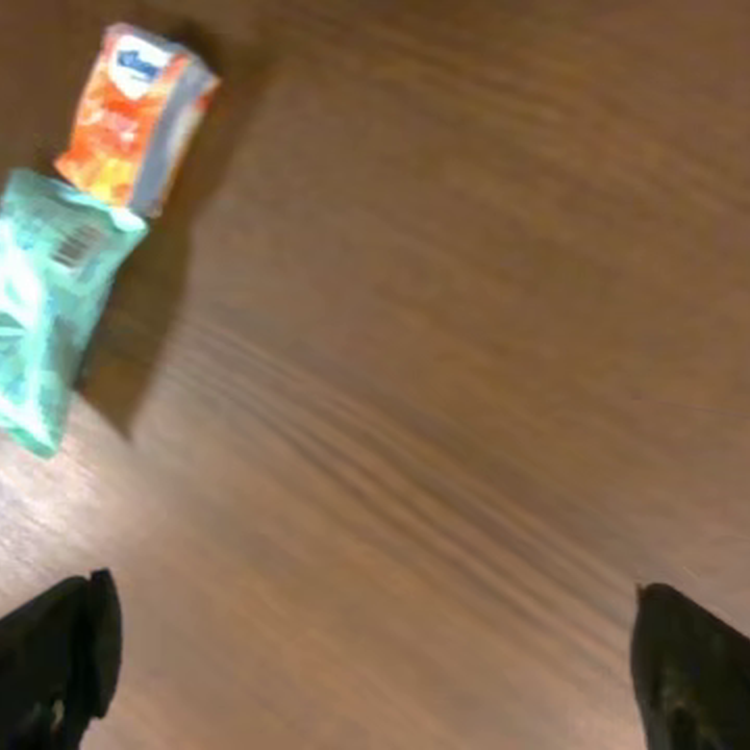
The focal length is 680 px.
<question>If you want to line up with the small orange tissue pack, is it a left or a right move?
A) right B) left</question>
<answer>B</answer>
<question>Gripper vs the small orange tissue pack in the camera picture: move up or move down to point straight at it?
A) down B) up</question>
<answer>B</answer>
<question>The small orange tissue pack: how far in front of the fingers, along the direction the hand points?
A) 10 inches B) 5 inches C) 1 inch D) 2 inches</question>
<answer>A</answer>
